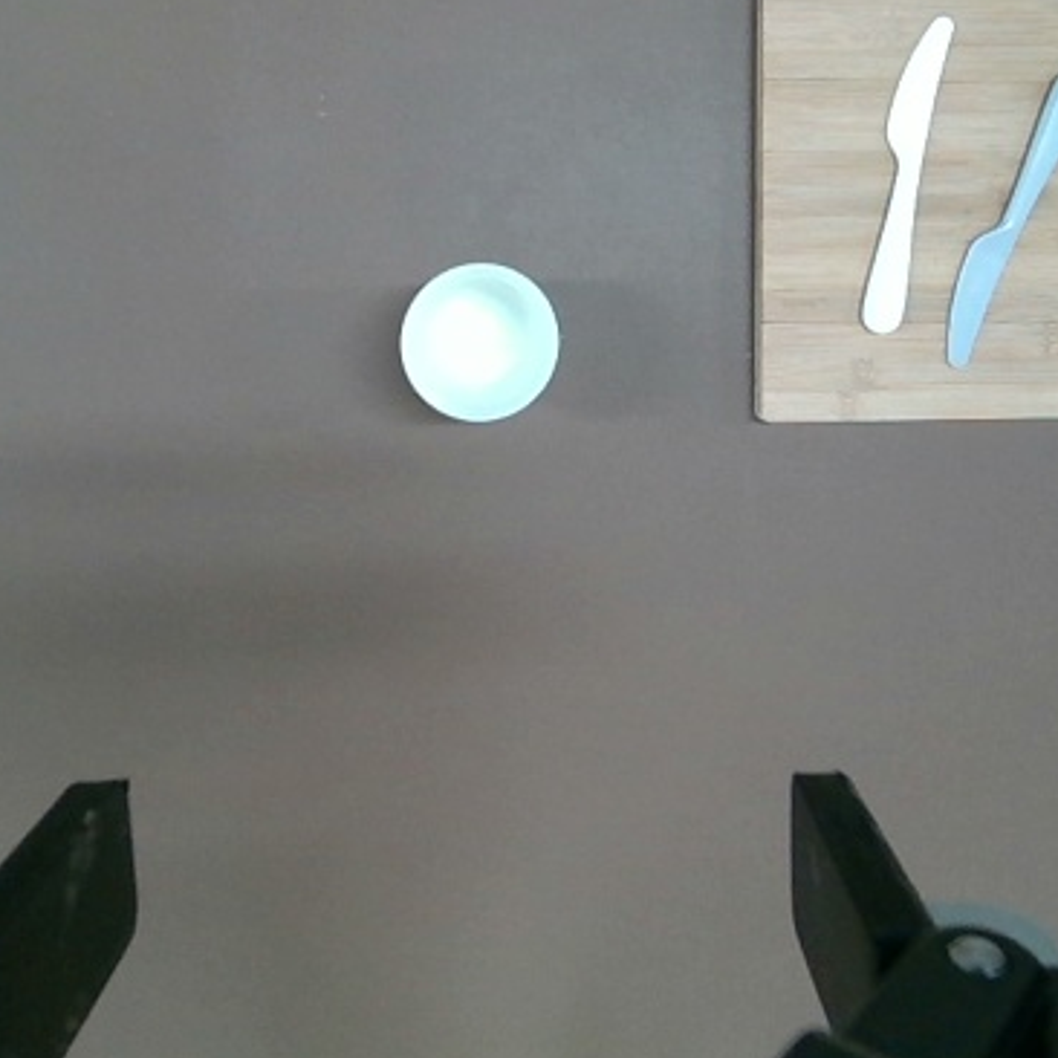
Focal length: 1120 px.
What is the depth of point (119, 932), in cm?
14.4
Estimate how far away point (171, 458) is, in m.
0.622
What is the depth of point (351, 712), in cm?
63.8
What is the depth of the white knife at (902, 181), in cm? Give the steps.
Real size ≈ 16.5 cm
Opposite edges: (876, 330), (929, 28)
Size in pixels = √((929 - 876)² + (330 - 28)²) = 307 px
Depth = focal length × real size / size in pixels = 1120 × 16.5 / 307 = 60.2 cm
